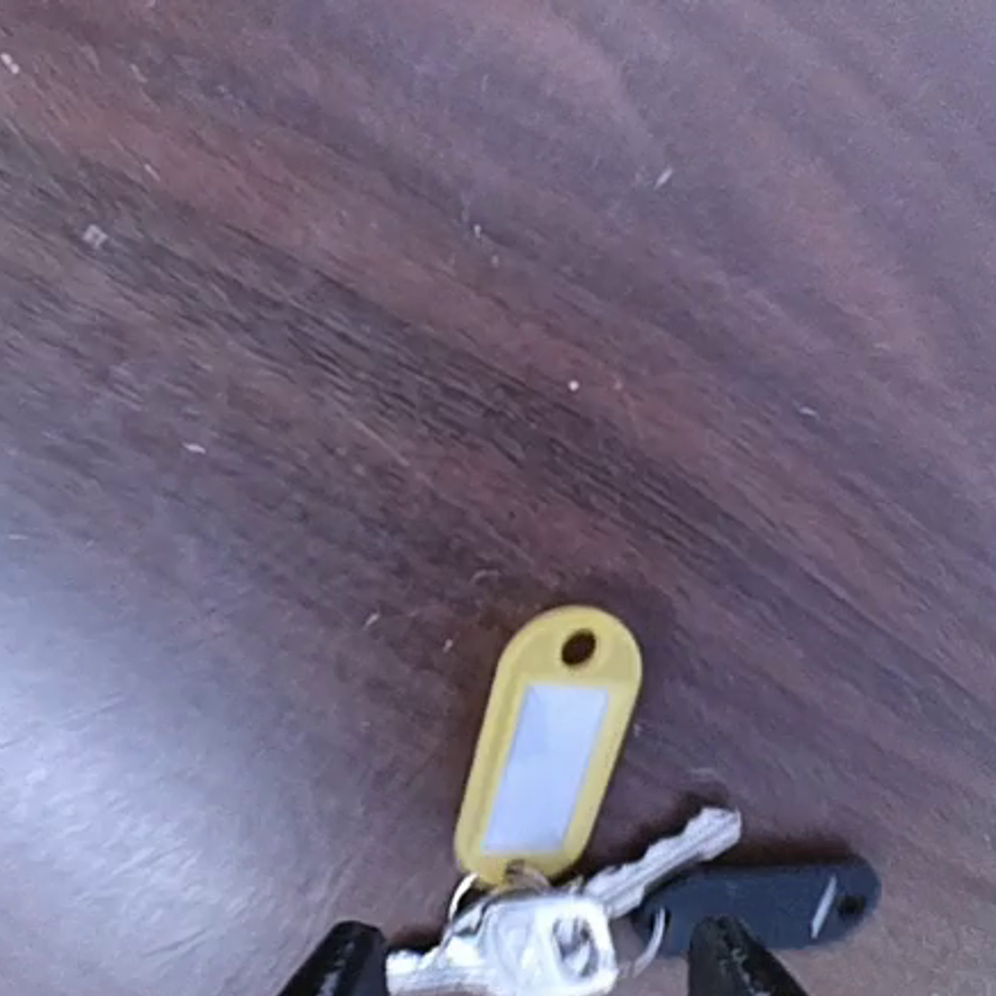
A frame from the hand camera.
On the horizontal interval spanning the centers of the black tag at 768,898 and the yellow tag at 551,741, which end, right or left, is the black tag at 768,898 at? right
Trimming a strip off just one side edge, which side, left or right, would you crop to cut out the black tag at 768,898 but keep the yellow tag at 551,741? right
